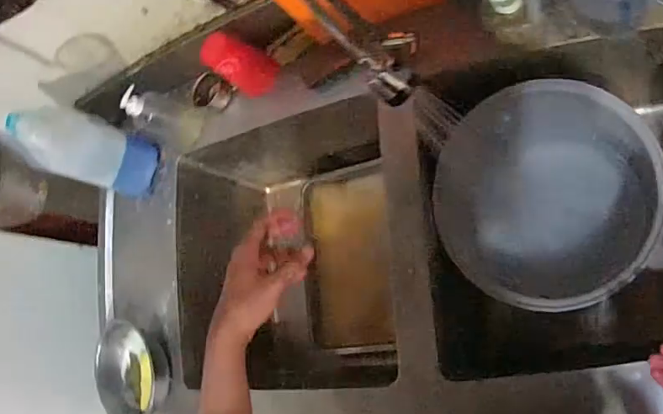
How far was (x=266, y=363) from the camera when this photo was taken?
1.181m

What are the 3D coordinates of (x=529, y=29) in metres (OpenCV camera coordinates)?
(0.264, -0.252, 0.654)

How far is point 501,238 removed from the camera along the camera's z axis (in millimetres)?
793

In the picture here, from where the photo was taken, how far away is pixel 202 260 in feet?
3.439

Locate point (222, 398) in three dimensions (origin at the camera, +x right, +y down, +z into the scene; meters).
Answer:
(-0.109, 0.175, 0.459)

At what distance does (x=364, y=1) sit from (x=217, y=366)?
0.532 metres

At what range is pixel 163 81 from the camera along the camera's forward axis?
99.3cm

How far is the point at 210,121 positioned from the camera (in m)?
1.013

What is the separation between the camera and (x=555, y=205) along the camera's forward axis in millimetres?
744

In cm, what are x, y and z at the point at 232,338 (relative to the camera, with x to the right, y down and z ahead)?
(-9.8, 12.3, 48.2)

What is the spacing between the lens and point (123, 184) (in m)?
1.106

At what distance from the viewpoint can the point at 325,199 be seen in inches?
45.28

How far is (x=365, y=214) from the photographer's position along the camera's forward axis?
1.099 meters
